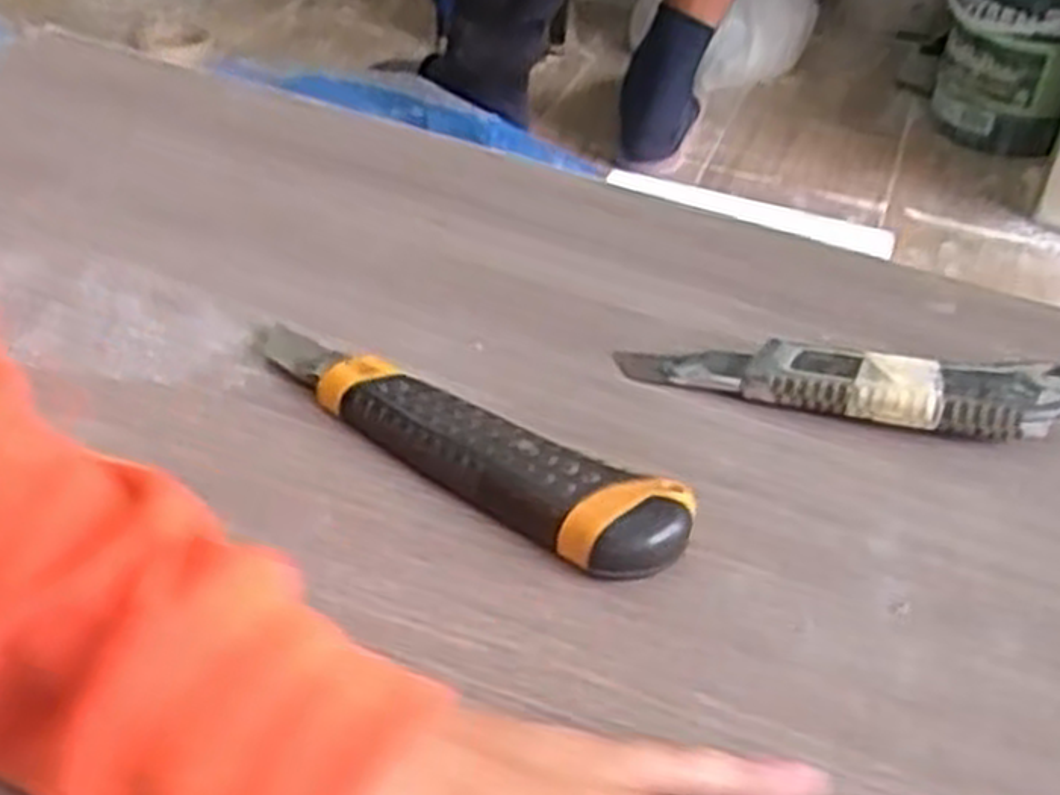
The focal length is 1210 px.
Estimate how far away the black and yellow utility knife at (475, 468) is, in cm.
39.8
